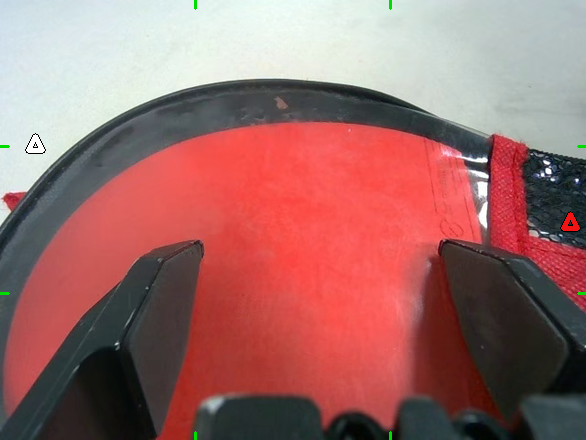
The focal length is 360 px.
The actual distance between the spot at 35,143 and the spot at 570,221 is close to 21 centimeters.
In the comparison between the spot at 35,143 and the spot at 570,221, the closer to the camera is the spot at 570,221.
